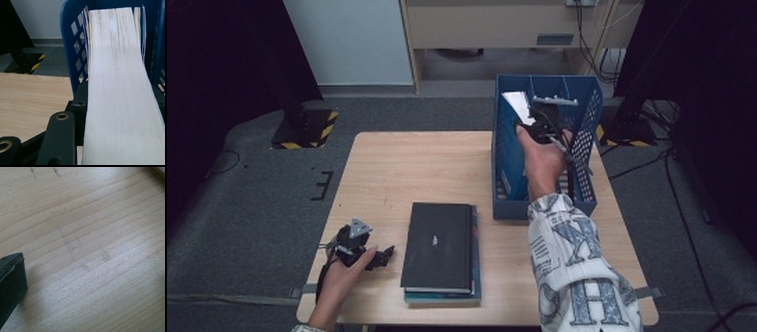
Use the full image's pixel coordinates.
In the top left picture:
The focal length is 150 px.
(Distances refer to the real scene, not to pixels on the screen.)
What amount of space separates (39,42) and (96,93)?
1.788 m

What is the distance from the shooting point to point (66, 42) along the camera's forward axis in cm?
14.3

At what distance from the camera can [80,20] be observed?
0.541ft

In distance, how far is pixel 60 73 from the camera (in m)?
1.371

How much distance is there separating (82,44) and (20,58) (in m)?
1.484

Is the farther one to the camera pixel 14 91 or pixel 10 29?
pixel 10 29

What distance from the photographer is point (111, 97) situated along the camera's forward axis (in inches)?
3.14

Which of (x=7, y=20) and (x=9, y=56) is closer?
(x=7, y=20)

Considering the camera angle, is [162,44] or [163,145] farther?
[162,44]

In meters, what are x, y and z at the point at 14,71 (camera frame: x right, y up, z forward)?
(-0.648, 0.110, 1.536)

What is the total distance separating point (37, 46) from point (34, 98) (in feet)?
4.722

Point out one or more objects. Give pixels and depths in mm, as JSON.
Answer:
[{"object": "thick book", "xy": [121, 96], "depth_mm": 79}]

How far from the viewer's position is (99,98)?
81mm

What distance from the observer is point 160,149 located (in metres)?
0.057

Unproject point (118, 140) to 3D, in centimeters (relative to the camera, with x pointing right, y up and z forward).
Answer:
(1.6, -2.5, 6.3)

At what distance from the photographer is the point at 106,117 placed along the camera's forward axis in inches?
2.83

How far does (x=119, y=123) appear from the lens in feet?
0.225

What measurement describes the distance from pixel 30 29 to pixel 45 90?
138.5cm
